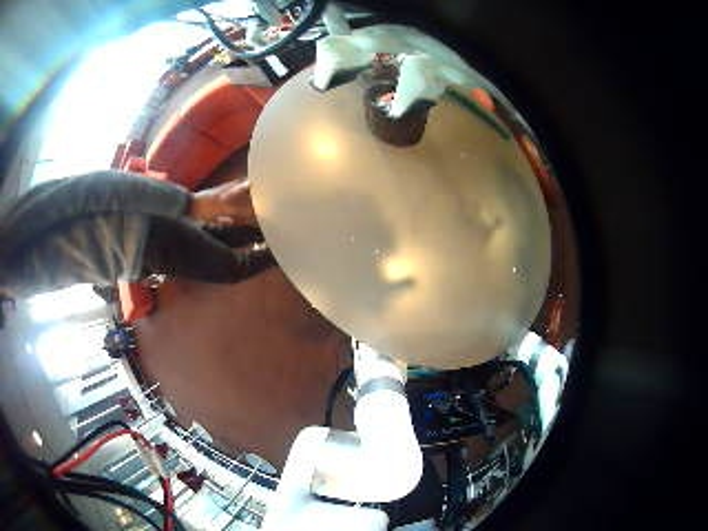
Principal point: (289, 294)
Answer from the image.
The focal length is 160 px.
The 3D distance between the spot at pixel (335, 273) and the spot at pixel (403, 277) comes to 126 mm.
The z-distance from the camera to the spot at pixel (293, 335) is 1242 mm.
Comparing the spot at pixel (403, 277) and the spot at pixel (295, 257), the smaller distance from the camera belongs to the spot at pixel (403, 277).
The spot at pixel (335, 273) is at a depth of 304 mm.
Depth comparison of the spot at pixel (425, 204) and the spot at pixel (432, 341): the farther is the spot at pixel (432, 341).
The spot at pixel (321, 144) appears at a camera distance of 261 mm.
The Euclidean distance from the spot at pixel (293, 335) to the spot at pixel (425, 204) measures 1150 mm.
